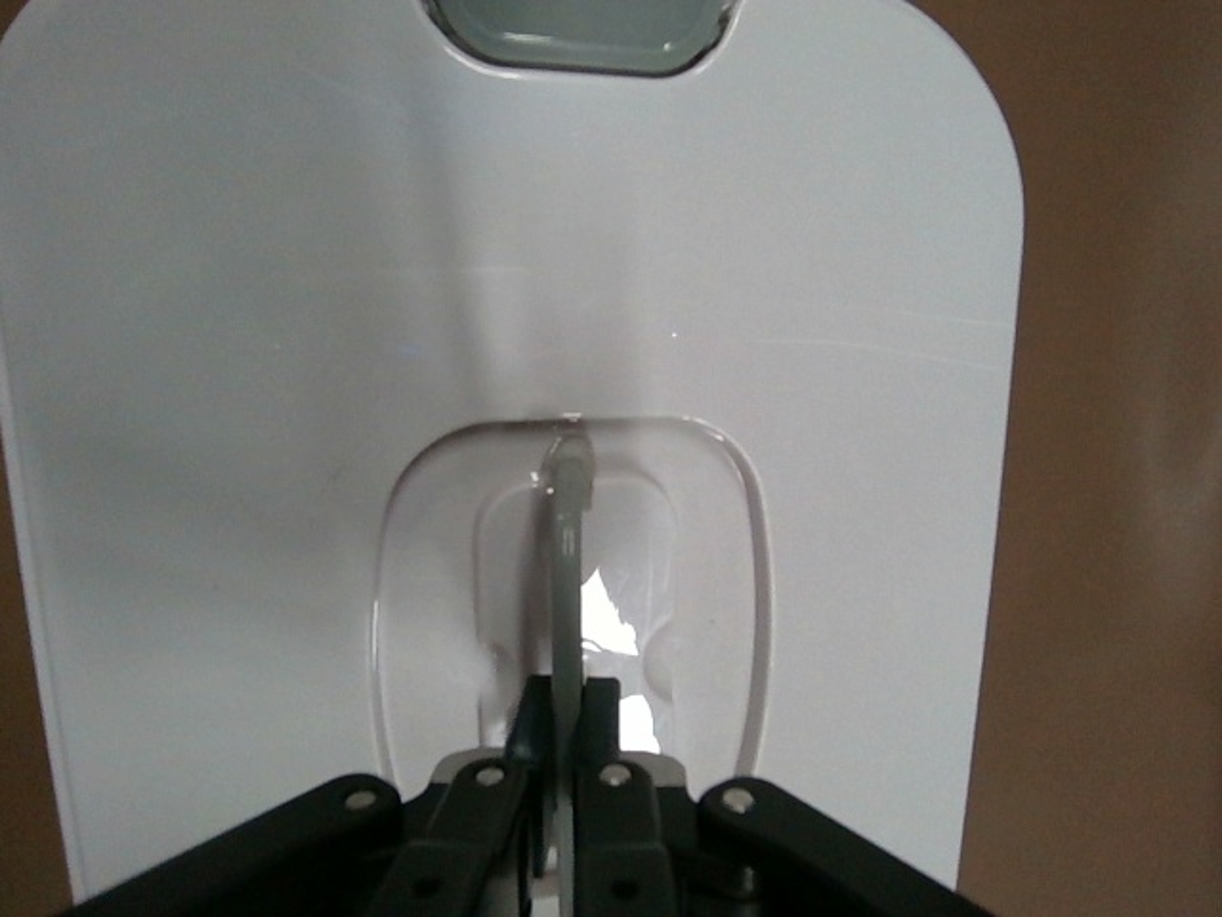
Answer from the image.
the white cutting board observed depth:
15.1 centimeters
